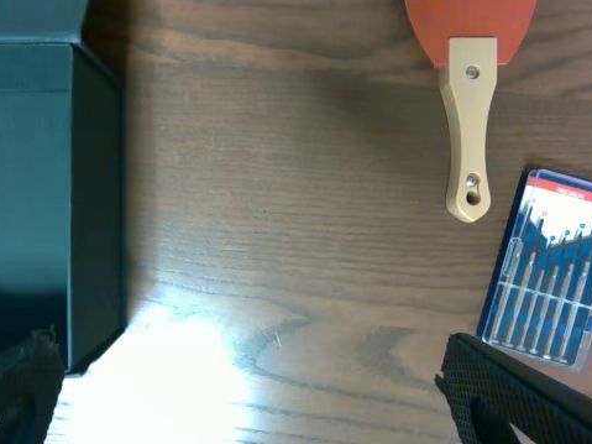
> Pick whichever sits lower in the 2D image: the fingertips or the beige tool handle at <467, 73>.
the fingertips
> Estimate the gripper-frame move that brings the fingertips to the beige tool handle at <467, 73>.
right 15.2 cm; up 4.8 cm; forward 22.5 cm
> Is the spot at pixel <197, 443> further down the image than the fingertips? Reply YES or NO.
YES
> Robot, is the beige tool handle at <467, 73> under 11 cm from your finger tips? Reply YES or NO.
NO
